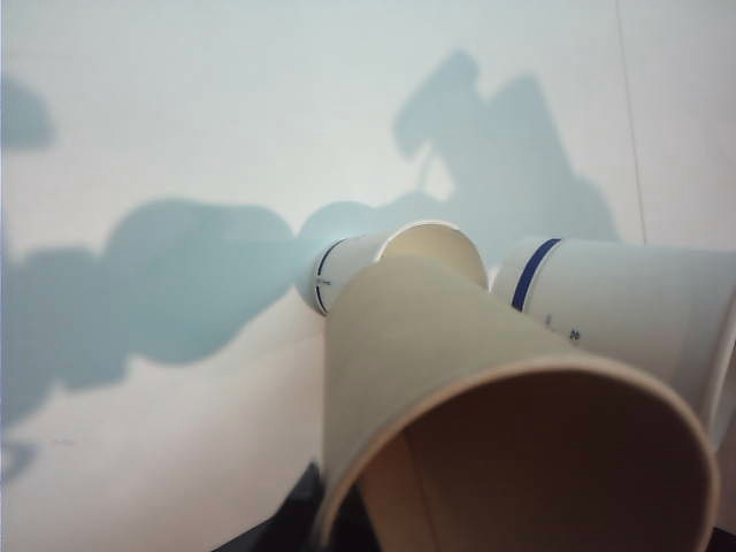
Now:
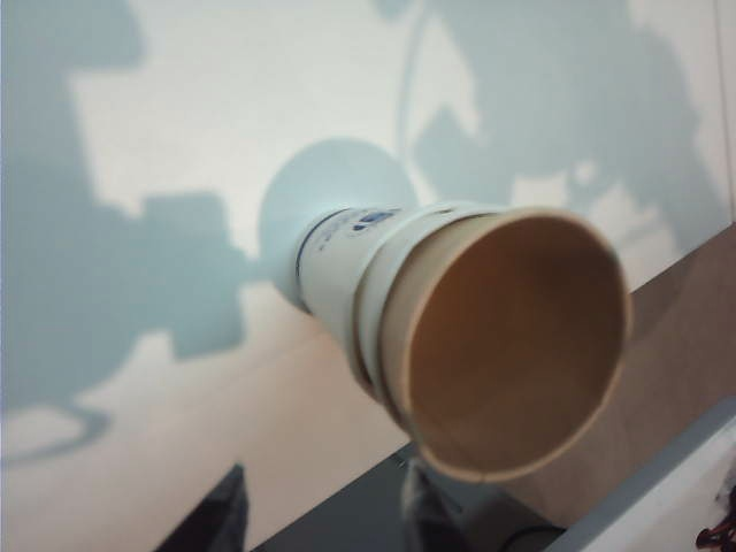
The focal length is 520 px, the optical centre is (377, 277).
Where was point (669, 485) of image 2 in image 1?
hidden
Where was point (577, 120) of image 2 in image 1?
[539, 210]
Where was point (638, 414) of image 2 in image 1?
hidden
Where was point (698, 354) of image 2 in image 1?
hidden
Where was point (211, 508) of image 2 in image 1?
on the gripper
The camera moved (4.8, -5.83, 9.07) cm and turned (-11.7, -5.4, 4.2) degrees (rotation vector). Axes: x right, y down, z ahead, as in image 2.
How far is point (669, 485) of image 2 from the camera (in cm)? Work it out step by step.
Match in image 1: hidden, so can't triangulate
Depth: about 42.8 cm
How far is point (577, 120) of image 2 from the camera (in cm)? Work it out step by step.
Match in image 1: (539, 210)
Lens distortion: small
Corrected for the turn = (539, 210) rotated by (11.7, 5.4, -4.2) degrees = (595, 78)
Disparity in y = 78 - 120 = -42 px
Pixels from centre = 78 - 277 = -199 px
Depth = (focal length * move down - pixels from centre * move ahead) / disparity = (520 * (-5.83) - (-199) * 9.07) / (-42) = (-3031.6 - (-1804.93)) / (-42) = -1226.67 / (-42) = 29.2 cm
